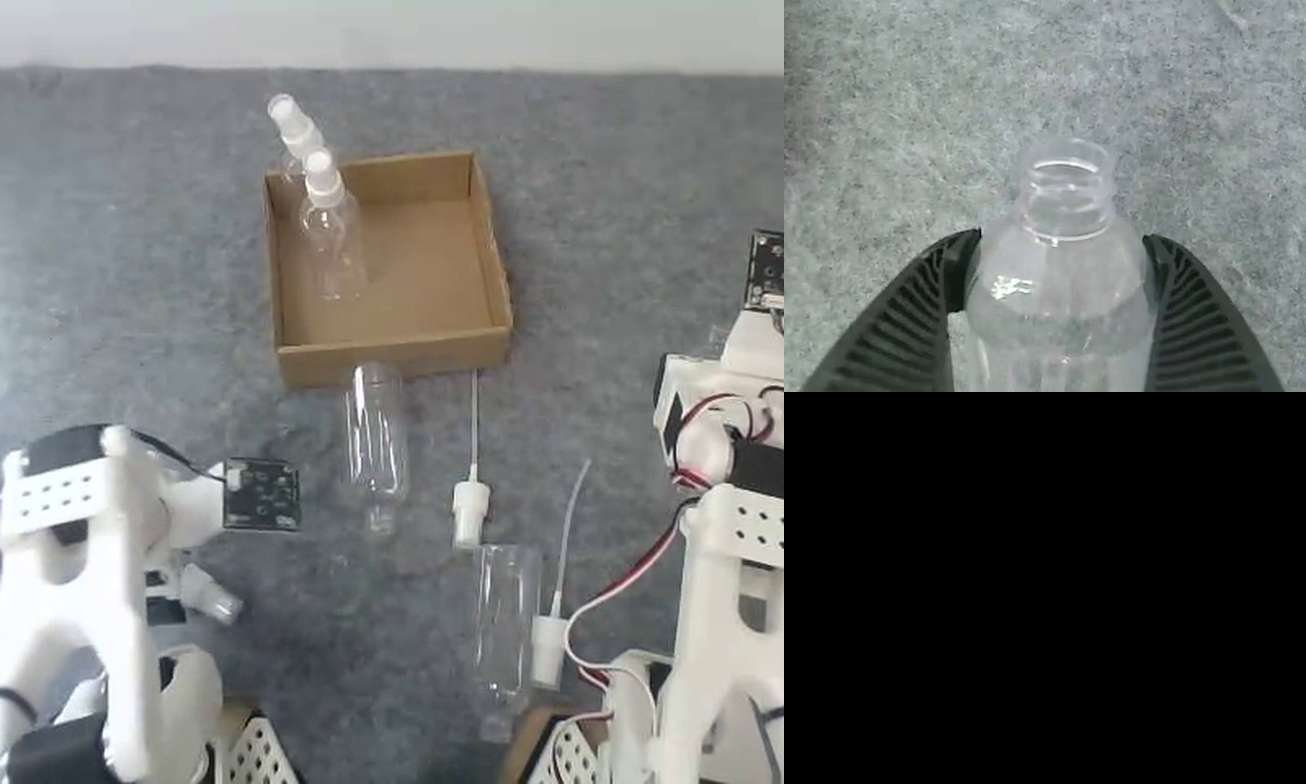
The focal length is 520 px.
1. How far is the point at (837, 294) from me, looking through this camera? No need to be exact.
approximately 22 cm
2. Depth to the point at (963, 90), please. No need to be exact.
approximately 24 cm
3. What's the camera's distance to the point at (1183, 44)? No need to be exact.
approximately 25 cm
